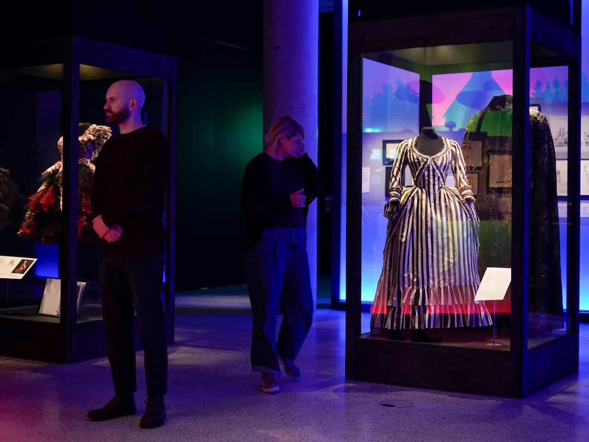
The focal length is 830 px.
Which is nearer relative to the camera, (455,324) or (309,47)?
(455,324)

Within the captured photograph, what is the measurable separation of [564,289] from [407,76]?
166 centimetres

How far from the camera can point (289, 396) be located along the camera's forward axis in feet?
14.7

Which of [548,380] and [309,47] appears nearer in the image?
[548,380]

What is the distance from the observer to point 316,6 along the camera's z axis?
26.5 ft

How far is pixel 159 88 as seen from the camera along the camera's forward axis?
6.11 meters

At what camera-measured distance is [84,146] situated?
575 cm

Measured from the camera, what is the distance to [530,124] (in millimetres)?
4858

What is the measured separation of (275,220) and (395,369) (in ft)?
3.65

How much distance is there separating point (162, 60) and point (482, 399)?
10.9 feet

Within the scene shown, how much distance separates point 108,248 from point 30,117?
2331mm

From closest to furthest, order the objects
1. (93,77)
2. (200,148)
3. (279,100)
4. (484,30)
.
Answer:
(484,30) → (93,77) → (279,100) → (200,148)

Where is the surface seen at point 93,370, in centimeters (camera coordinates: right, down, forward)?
(-125, 93, 517)

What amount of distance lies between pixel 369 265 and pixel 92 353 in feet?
6.69

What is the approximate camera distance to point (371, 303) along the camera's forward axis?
5131 millimetres

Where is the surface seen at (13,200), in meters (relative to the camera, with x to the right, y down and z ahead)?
(-2.02, -0.15, 5.96)

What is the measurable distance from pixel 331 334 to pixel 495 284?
88.6 inches

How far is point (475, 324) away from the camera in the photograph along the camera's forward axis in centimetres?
487

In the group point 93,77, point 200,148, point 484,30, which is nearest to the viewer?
point 484,30

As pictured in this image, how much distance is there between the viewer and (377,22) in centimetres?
477

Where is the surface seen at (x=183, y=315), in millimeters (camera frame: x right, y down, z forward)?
(-1048, 892, 7827)

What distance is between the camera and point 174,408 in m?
4.22

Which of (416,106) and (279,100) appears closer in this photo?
(416,106)
